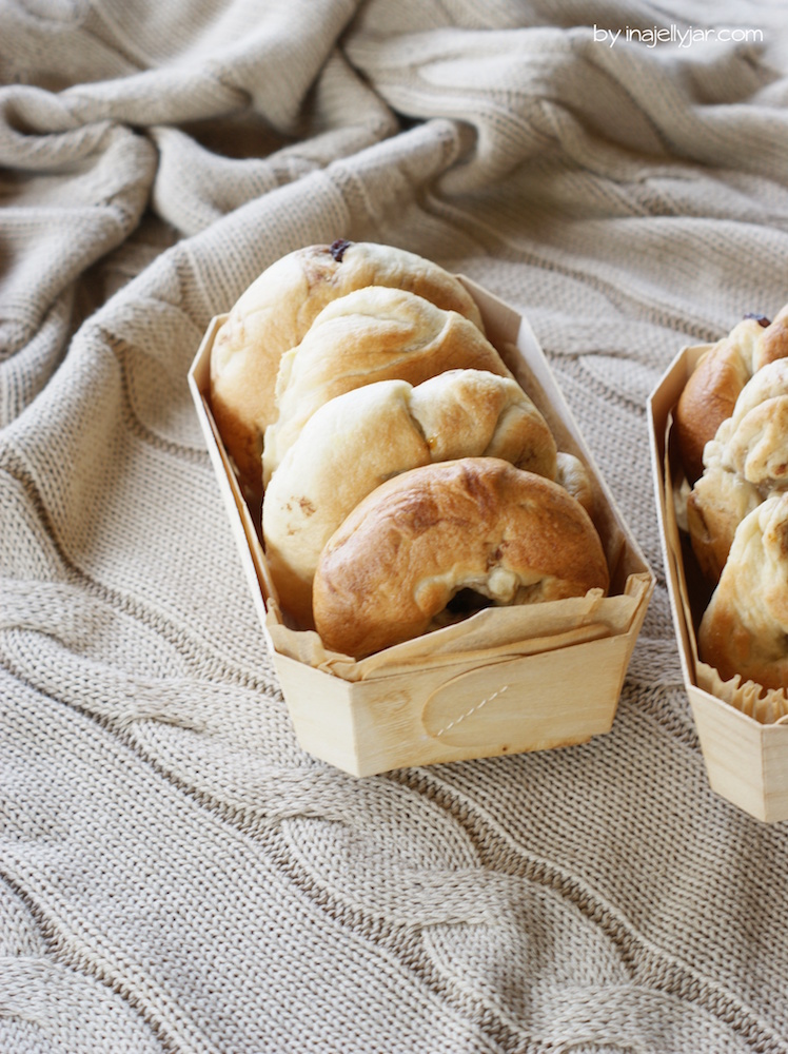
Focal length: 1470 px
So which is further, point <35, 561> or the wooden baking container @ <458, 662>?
Point <35, 561>
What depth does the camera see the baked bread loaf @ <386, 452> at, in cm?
44 cm
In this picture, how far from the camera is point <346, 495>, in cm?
44 cm
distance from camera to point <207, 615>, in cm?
53 cm
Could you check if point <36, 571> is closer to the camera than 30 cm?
No
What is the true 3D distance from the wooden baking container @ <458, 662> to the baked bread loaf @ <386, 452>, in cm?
7 cm
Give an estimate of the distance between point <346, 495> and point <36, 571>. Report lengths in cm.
15 cm
